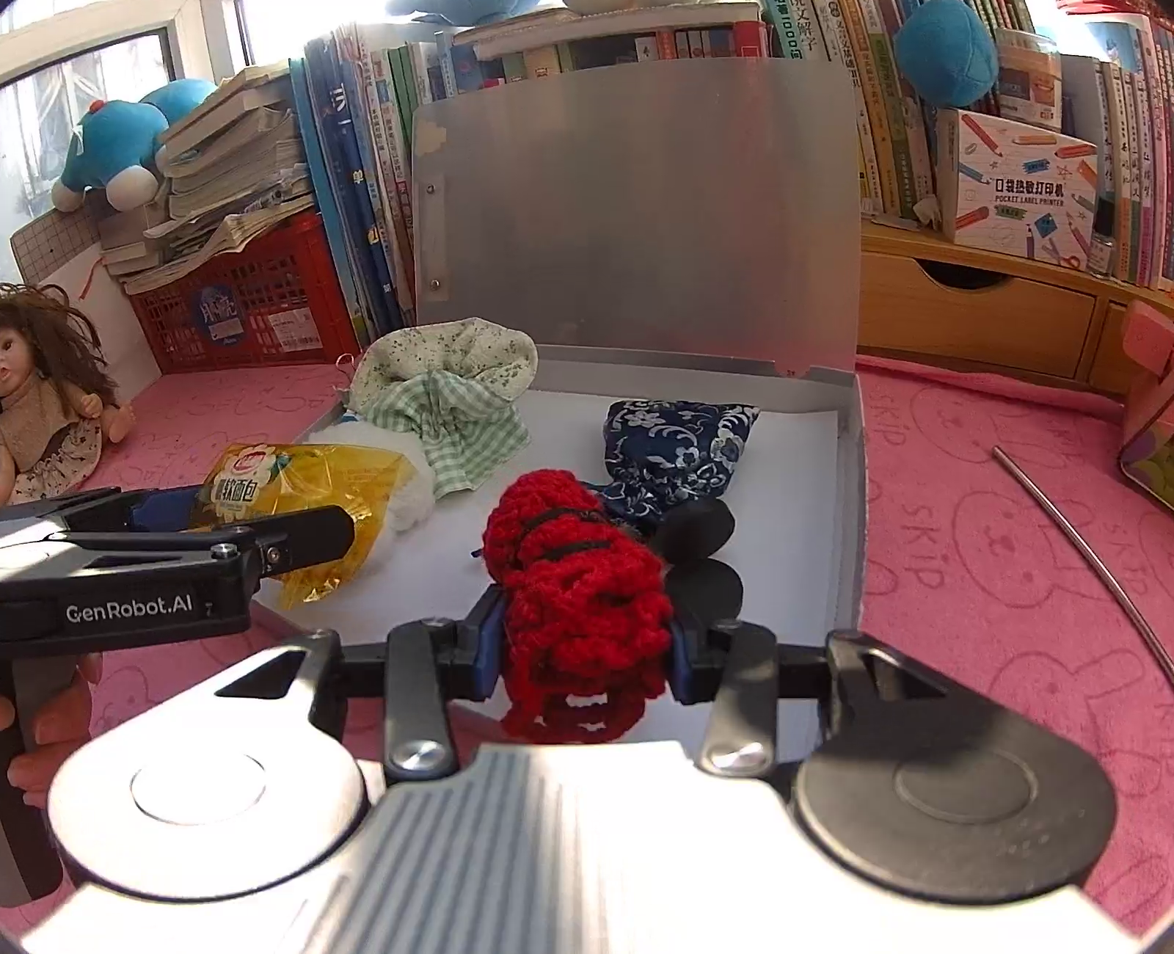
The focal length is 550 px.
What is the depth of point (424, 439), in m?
0.282
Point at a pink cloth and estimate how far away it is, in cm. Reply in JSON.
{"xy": [972, 584], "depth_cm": 19.4}
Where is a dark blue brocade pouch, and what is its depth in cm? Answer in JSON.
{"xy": [666, 452], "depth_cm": 23.7}
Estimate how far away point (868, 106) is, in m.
0.290
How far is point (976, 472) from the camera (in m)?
0.245
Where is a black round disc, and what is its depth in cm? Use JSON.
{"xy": [939, 803], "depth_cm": 4.1}
